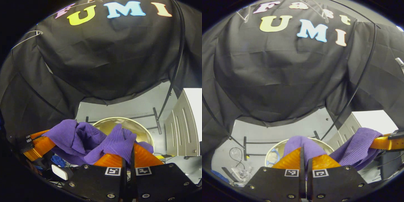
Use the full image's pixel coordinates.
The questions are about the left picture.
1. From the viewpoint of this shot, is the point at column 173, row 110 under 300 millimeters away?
no
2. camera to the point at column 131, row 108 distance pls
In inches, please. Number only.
35.9
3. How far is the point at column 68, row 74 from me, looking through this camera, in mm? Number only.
968
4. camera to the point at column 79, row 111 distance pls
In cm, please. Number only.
115.3
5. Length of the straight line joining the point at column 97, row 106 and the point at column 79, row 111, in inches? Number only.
10.3
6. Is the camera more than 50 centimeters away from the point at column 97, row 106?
yes
